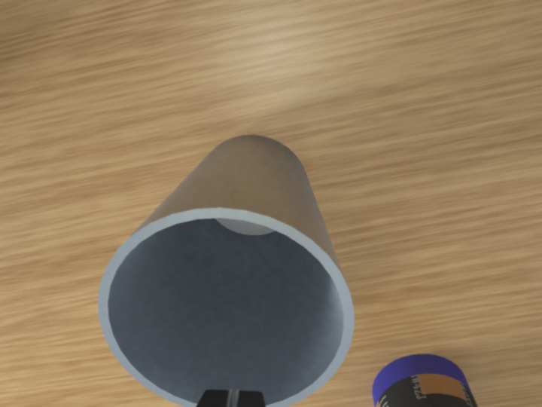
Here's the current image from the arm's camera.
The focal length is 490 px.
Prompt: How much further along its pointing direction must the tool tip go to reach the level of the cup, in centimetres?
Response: 8.8 cm.

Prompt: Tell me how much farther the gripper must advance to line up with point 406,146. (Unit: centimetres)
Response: 12.7 cm.

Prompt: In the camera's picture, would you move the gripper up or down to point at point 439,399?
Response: Down.

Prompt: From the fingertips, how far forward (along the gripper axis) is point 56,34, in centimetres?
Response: 13.0 cm.

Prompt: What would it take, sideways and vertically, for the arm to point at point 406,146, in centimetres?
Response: 6.6 cm right, 2.1 cm up.

